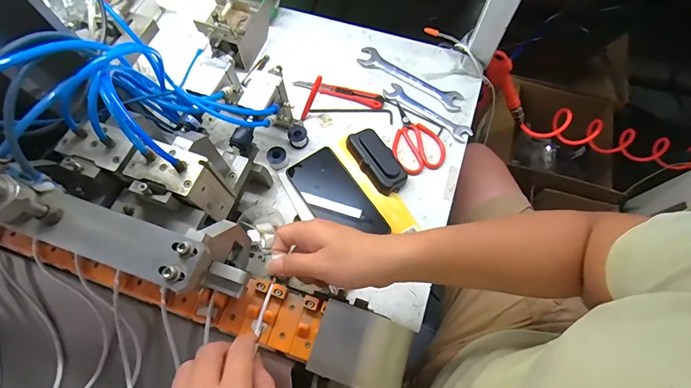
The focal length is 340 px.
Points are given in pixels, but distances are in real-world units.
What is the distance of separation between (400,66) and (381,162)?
20.7 cm

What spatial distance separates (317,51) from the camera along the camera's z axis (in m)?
0.621

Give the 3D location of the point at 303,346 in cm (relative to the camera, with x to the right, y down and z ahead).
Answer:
(-3.9, 14.1, 31.7)

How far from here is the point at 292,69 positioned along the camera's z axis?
0.605 meters

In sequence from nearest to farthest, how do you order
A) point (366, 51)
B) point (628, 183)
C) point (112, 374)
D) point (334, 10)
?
point (112, 374) < point (366, 51) < point (628, 183) < point (334, 10)

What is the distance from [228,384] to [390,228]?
0.294 meters

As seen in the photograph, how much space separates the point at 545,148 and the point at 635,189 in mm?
236

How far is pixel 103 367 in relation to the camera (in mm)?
316

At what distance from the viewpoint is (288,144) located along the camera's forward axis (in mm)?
541

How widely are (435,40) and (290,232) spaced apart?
469mm

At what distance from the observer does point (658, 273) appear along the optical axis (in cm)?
25.9

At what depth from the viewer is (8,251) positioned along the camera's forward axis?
1.202 ft

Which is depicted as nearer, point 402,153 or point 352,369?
point 352,369

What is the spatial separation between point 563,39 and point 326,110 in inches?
36.89

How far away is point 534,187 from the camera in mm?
907

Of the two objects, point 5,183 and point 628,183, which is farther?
point 628,183

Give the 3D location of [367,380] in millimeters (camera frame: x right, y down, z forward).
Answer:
(19, 163, 301)

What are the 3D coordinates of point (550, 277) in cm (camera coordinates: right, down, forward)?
(19.6, 8.0, 32.8)

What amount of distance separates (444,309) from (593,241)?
338 millimetres

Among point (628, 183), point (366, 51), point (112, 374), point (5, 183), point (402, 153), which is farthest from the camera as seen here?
point (628, 183)

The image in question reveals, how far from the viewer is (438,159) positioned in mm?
526

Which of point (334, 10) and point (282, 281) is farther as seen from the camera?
point (334, 10)

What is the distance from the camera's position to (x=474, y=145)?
672 millimetres
